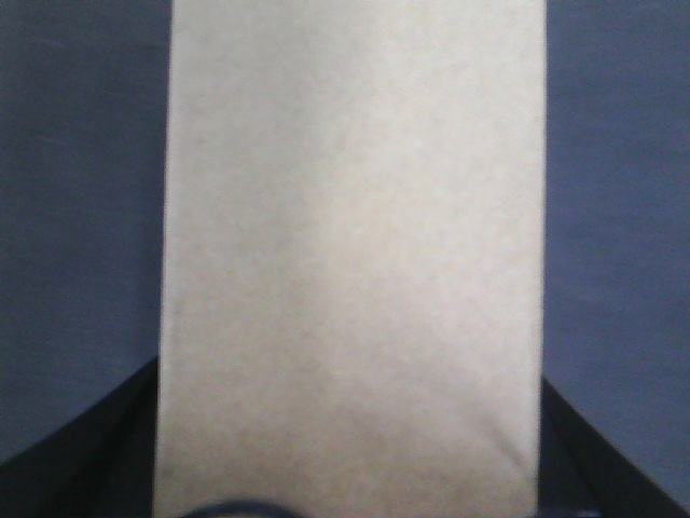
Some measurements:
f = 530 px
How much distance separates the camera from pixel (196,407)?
~8.6 cm.

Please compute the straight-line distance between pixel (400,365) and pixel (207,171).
~4.6 cm.

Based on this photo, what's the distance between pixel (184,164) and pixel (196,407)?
~4.0 cm.

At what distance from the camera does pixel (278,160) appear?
~9.0 cm.

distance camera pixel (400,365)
~8.5 cm.

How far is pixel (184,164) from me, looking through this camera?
~9.1 cm.

